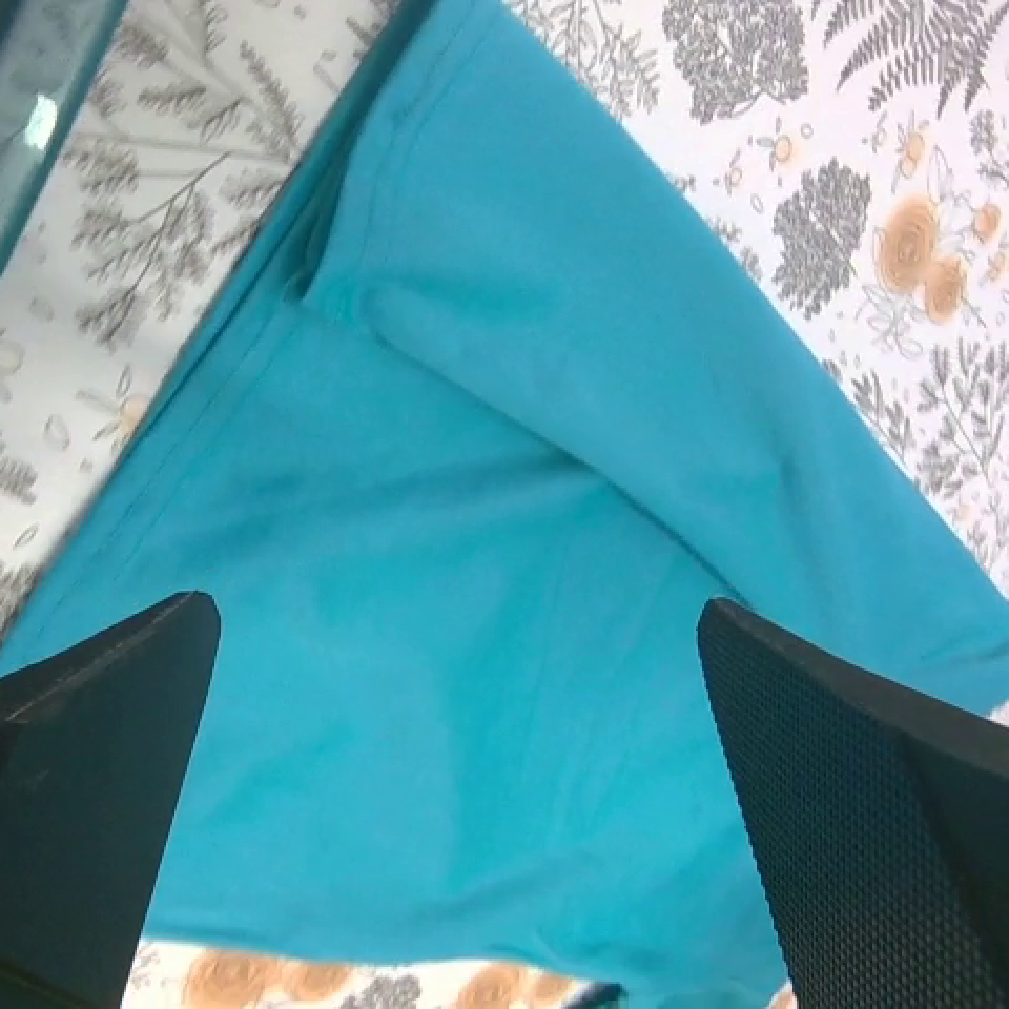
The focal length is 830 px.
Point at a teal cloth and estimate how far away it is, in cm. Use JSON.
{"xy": [486, 421], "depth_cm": 28.8}
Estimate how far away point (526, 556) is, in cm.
31.5
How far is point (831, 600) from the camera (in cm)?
40.4
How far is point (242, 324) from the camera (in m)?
0.240
